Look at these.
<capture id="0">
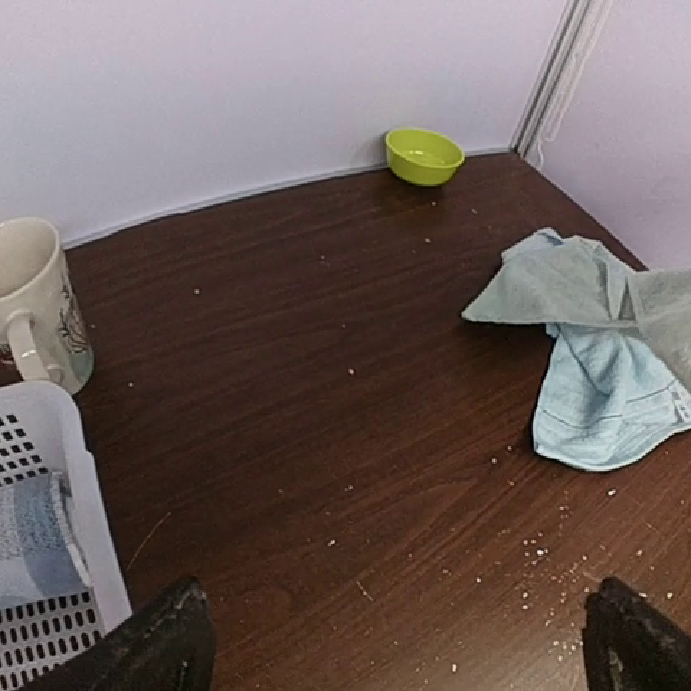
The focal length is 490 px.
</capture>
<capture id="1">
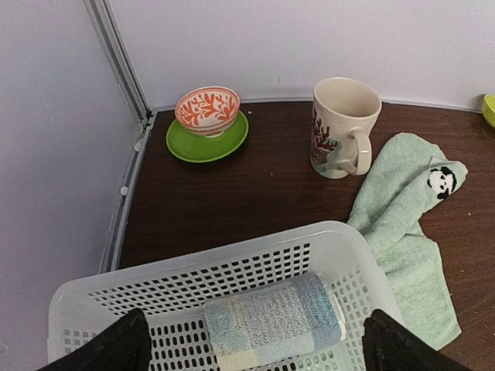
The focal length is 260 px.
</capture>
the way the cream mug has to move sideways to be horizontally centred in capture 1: left.
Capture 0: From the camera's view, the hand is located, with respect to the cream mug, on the right.
